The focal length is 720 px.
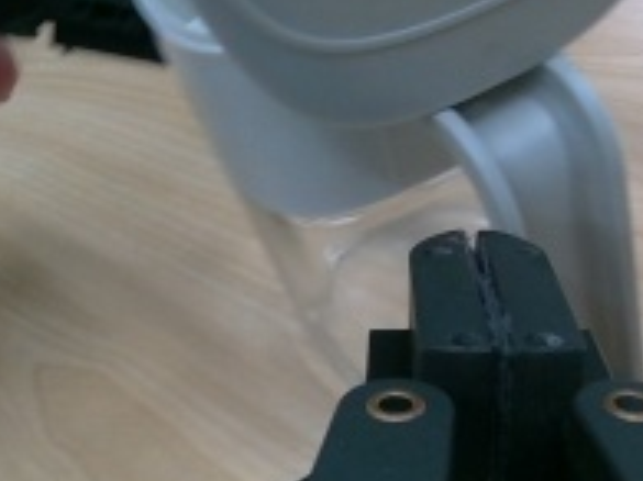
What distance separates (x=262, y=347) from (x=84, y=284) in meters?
0.082

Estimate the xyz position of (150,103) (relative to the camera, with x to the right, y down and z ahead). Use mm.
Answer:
(-78, -64, 347)

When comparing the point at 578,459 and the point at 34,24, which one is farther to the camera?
the point at 34,24

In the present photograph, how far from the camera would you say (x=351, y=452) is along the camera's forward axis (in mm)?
65

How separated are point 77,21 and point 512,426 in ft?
0.482

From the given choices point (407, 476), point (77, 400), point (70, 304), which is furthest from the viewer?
point (70, 304)

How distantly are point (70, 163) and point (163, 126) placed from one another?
0.042m

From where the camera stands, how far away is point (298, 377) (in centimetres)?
19.6

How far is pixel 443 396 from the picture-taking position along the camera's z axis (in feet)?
0.238

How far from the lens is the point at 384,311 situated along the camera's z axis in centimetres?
20.5

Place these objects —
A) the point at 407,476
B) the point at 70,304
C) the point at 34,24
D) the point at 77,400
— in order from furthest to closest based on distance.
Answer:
the point at 70,304
the point at 77,400
the point at 34,24
the point at 407,476

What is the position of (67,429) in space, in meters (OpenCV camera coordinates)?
(-0.070, 0.053, 0.210)

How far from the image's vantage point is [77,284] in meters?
0.260

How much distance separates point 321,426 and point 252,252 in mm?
78

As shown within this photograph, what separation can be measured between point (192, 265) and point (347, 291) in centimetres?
6.1

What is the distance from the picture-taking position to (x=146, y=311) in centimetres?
23.7

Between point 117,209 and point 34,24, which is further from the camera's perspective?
point 117,209

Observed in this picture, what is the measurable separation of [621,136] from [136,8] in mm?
152

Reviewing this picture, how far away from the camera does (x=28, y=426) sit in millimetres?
216

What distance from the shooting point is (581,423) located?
68 mm

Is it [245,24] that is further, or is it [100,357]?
[100,357]

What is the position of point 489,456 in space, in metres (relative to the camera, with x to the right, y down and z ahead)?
(0.019, 0.024, 0.079)

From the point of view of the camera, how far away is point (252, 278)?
0.763 feet
